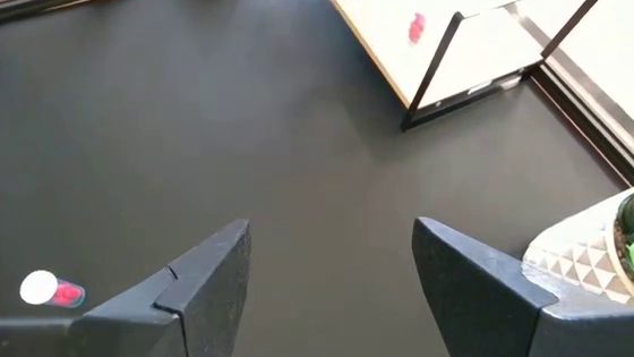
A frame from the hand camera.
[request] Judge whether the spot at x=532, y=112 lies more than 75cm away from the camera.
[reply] No.
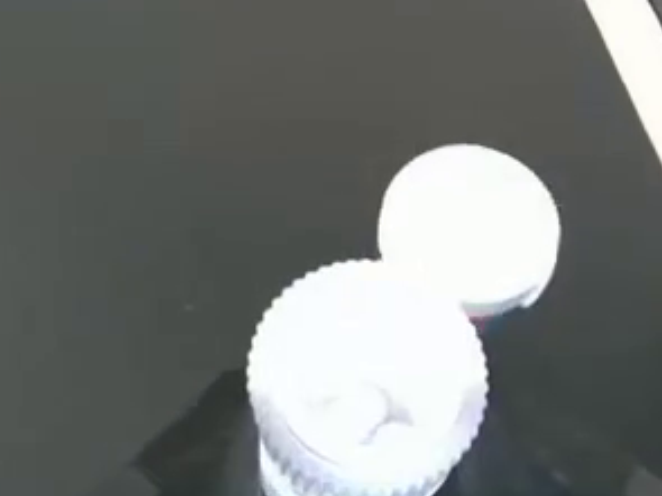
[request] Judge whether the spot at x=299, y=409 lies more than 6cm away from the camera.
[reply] Yes.
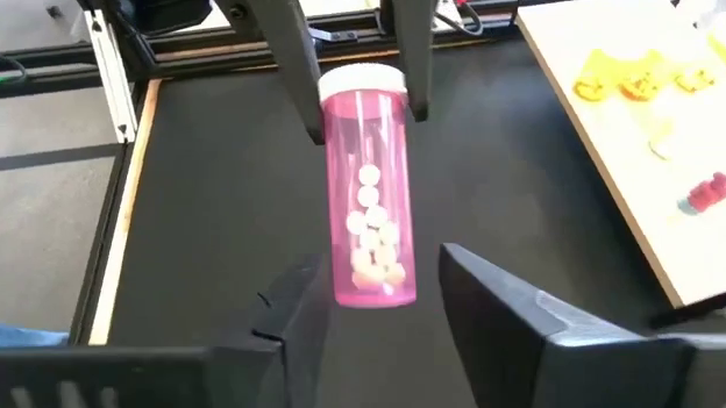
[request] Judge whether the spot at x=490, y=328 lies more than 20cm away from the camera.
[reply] No.
